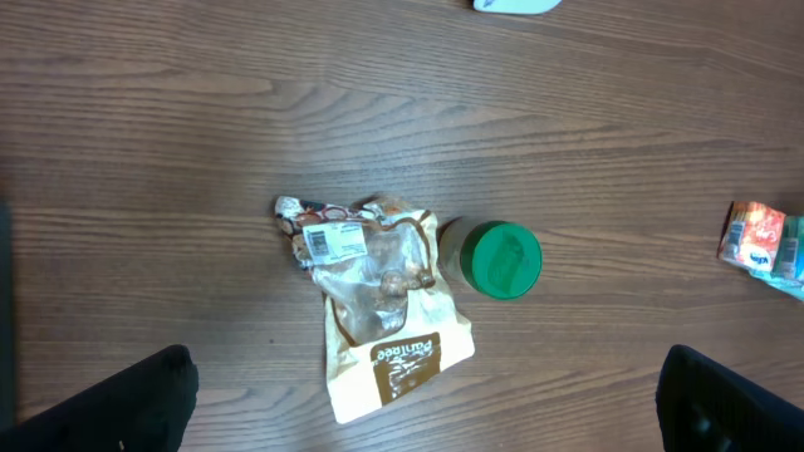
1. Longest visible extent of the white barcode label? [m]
0.050 m
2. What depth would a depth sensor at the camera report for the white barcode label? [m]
0.346 m
